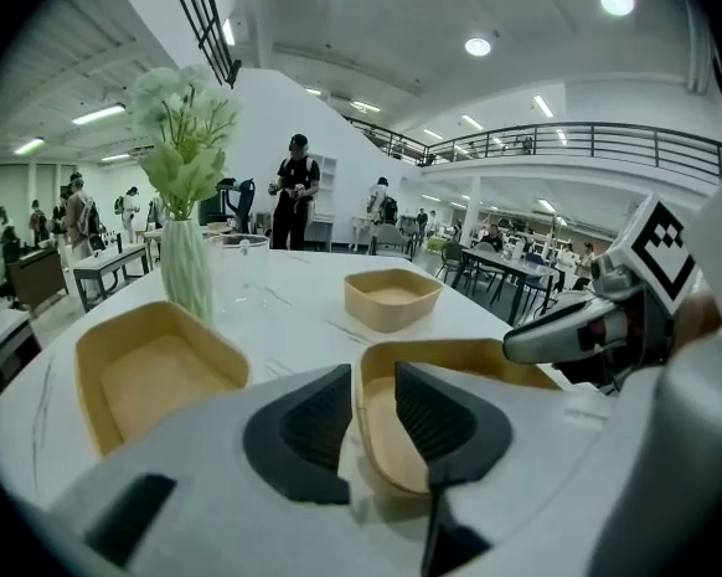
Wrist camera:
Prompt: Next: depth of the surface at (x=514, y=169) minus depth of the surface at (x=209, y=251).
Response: ~262 centimeters

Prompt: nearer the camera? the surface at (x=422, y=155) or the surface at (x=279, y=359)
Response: the surface at (x=279, y=359)

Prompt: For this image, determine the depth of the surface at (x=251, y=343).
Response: ~19 centimeters

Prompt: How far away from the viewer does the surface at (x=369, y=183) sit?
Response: ~377 centimeters

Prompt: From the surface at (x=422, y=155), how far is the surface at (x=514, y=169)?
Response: ~273 centimeters

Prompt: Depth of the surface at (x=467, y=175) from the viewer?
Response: ~379 centimeters

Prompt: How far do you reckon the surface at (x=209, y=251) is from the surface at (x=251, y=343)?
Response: ~11 centimeters

